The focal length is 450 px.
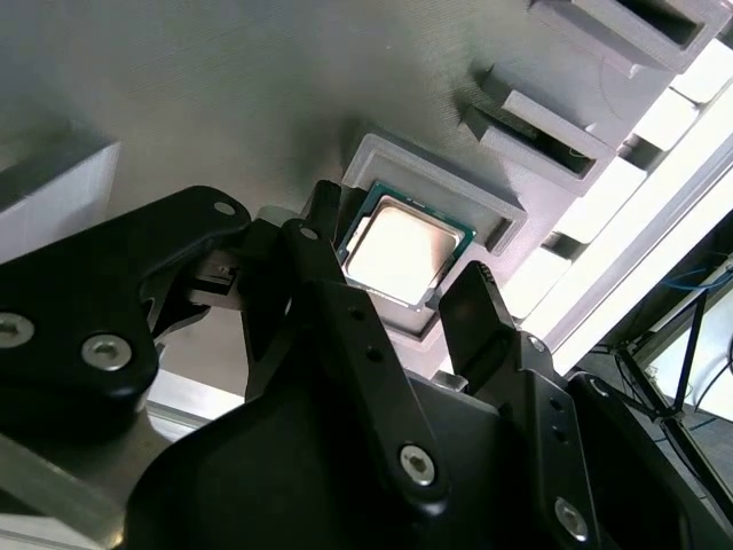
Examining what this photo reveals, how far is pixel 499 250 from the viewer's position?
149 mm

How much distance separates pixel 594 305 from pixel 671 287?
1.170m

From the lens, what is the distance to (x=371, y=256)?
0.487ft

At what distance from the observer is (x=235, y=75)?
0.432 ft

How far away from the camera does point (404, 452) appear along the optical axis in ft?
0.211

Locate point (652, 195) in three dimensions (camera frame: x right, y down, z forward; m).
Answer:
(0.101, -0.027, 0.159)

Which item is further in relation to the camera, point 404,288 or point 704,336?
point 704,336

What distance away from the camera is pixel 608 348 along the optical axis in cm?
116.5

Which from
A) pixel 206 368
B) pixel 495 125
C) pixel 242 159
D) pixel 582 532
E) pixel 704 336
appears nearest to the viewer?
pixel 582 532

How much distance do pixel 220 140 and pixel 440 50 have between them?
2.82 inches

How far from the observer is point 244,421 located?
0.217 ft

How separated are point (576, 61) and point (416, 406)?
0.367ft

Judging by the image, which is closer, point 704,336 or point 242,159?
point 242,159

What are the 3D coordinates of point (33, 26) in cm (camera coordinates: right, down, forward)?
(-9.3, -6.9, 12.5)

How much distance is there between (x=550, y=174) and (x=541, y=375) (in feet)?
0.178

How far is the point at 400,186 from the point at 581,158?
2.00 inches

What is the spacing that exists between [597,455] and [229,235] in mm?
95

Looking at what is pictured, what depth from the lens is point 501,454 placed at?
0.081 meters

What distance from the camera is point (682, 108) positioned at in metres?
0.143

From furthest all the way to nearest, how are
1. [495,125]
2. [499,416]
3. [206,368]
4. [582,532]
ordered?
[206,368] > [495,125] > [499,416] > [582,532]

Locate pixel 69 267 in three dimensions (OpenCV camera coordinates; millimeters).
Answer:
(-49, -1, 74)

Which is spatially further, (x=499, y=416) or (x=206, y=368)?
(x=206, y=368)

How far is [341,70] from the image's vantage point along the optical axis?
0.131 m
